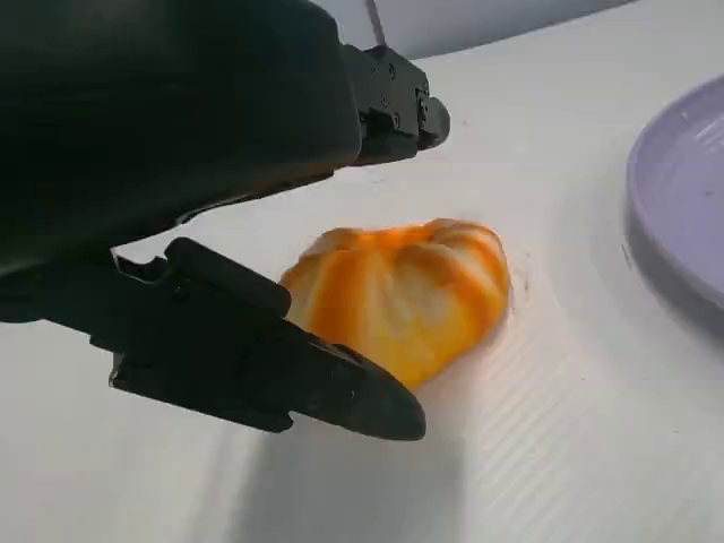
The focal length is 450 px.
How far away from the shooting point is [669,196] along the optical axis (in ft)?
0.721

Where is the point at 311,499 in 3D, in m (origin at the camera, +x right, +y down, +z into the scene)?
(-0.023, 0.092, 0.179)

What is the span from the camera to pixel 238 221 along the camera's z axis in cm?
36.2

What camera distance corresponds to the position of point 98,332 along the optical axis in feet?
0.250

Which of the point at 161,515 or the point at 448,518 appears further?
the point at 161,515

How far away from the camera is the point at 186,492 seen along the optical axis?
19.9cm

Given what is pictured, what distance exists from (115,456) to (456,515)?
176 mm

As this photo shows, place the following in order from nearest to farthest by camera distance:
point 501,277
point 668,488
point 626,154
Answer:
point 668,488, point 501,277, point 626,154

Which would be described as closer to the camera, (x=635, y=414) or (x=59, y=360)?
(x=635, y=414)

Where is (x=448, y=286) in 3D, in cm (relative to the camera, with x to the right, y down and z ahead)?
(3.2, 0.5, 17.7)

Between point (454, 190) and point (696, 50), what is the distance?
212 mm

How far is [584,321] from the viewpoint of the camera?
0.196m

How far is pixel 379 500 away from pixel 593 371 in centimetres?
9.9

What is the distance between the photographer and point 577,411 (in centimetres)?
17.0

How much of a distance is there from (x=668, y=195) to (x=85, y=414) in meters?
0.340

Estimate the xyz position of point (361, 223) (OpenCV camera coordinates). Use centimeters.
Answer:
(-0.5, -3.4, 30.4)

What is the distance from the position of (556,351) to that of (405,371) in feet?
0.227

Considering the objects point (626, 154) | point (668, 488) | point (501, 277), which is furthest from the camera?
point (626, 154)

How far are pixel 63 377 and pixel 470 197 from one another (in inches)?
11.40

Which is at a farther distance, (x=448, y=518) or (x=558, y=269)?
(x=558, y=269)

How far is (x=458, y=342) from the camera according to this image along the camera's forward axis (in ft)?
0.586

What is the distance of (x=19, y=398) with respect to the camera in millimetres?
288

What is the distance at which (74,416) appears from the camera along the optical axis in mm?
259
